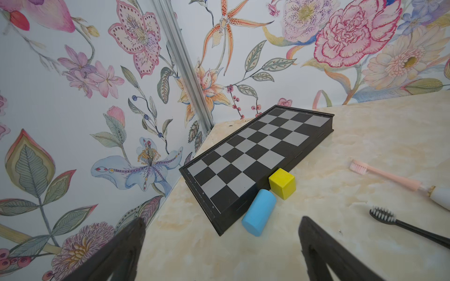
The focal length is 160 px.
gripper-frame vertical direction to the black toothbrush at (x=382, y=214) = down
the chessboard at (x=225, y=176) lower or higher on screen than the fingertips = higher
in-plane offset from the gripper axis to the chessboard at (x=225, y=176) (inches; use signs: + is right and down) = 0.2, 3.9
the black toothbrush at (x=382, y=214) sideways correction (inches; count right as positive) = 7.1
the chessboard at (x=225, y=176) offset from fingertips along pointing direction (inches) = 6.4
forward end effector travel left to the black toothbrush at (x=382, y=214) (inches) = 2.4
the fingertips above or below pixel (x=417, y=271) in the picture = above
